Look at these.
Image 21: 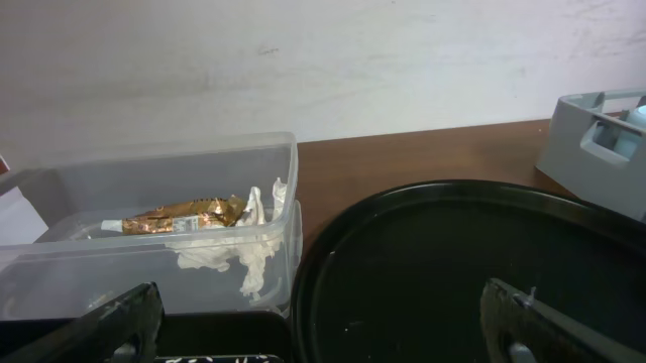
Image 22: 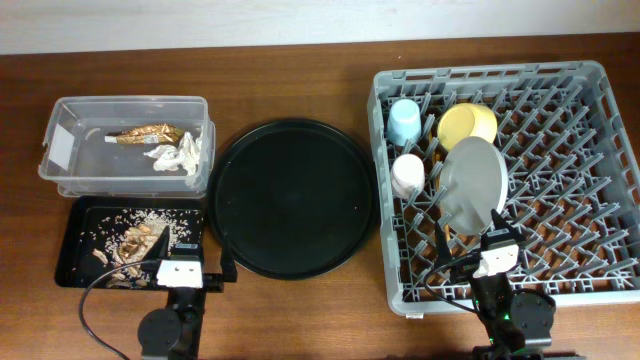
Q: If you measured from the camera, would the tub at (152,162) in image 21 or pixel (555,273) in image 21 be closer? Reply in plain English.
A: Pixel (555,273) in image 21.
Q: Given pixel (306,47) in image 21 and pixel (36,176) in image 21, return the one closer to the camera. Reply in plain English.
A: Pixel (36,176) in image 21 is closest.
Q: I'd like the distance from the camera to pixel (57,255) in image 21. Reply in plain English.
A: I'd say 235 millimetres.
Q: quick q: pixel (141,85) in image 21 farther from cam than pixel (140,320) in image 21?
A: Yes
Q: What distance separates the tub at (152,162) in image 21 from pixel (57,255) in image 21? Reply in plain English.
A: Roughly 188 millimetres in a straight line.
